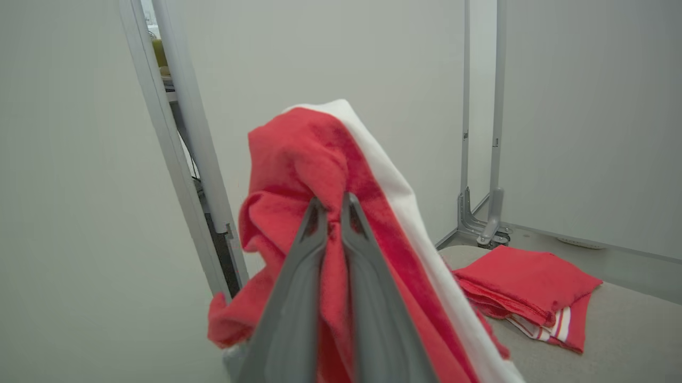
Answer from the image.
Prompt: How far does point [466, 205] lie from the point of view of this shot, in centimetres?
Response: 104.3 centimetres

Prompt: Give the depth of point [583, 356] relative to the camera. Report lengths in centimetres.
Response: 32.7 centimetres

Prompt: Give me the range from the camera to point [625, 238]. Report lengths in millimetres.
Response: 727 millimetres

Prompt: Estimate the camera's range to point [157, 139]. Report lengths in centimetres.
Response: 40.6 centimetres

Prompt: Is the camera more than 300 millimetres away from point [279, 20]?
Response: yes

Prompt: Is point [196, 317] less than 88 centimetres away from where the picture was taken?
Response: yes

